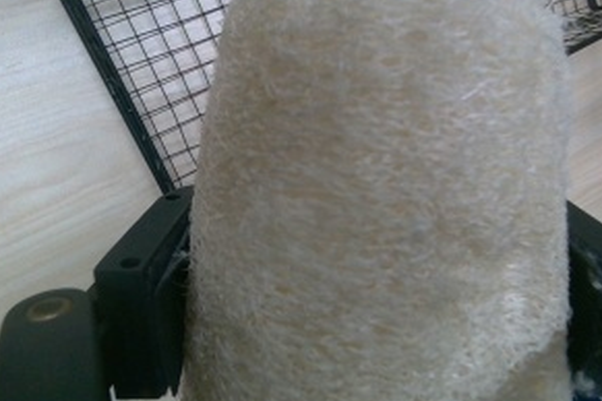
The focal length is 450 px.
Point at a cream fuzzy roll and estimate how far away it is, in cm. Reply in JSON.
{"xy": [377, 315], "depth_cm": 6.1}
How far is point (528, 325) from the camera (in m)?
0.06
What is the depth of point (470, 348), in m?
0.06
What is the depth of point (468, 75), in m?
0.06
